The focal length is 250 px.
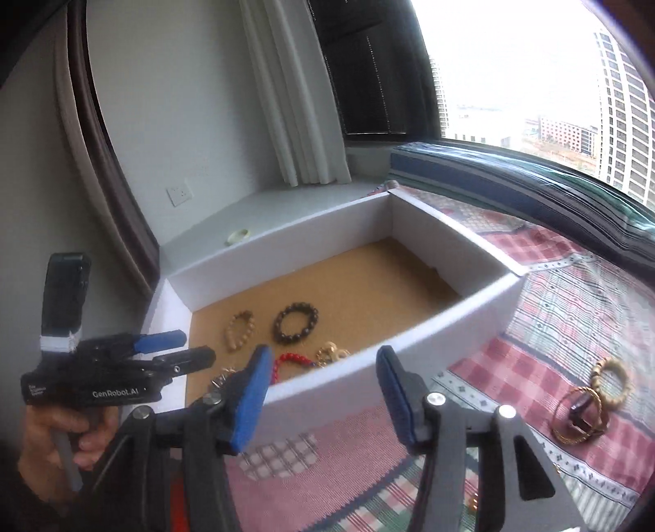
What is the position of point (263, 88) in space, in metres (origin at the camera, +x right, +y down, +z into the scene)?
(-0.221, -0.711, 0.699)

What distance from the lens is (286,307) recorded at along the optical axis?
39.6cm

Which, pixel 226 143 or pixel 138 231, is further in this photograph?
pixel 226 143

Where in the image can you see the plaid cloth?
(572,310)

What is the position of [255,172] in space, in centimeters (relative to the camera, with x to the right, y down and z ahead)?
(-29.6, -48.1, 100.0)

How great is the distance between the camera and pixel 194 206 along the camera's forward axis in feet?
3.03

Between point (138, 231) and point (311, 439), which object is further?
point (138, 231)

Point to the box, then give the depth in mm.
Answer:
(409, 339), 198 mm

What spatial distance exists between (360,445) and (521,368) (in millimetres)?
214

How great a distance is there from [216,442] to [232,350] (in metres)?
0.32

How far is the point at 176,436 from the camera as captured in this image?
6.3 cm

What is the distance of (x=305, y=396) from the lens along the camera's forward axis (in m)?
0.19

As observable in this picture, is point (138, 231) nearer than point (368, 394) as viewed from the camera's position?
No

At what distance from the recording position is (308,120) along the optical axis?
0.73m

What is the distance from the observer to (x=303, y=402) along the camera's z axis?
0.20m

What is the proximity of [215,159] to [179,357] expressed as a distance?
94.3cm

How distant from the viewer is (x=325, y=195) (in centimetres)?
78.8

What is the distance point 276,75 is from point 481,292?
917 millimetres

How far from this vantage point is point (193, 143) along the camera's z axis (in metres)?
0.80
